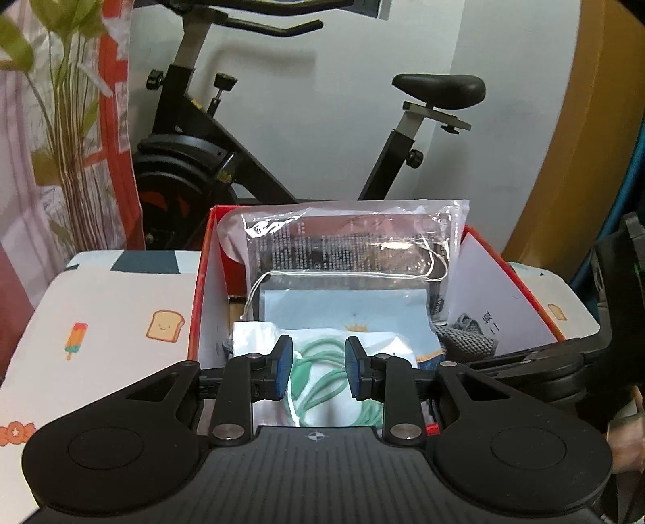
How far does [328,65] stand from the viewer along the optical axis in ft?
2.636

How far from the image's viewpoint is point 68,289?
307 mm

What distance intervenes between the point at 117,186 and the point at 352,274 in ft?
1.633

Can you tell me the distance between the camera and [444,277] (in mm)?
323

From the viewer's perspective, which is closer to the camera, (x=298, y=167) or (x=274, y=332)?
(x=274, y=332)

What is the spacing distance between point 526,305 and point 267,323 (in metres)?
0.255

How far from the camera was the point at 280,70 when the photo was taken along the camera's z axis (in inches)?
31.39

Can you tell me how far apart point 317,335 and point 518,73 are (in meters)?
0.833

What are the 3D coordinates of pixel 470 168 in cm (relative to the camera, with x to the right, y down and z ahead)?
(46.5, -31.5, 79.3)

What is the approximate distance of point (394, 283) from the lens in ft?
0.963

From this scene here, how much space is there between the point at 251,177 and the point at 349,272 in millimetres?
562

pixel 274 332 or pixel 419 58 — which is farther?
pixel 419 58

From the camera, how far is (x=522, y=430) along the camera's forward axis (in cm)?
5.0

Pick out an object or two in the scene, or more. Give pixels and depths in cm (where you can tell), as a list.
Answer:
- worktop [105,306]: 30.5 cm
- exercise bike [226,161]: 68.7 cm
- leafy plant [69,121]

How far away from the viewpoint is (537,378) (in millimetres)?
107

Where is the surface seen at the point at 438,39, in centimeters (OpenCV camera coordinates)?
(42.0, -80.8, 74.8)

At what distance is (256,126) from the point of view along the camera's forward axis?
902mm

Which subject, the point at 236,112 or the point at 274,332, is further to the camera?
the point at 236,112
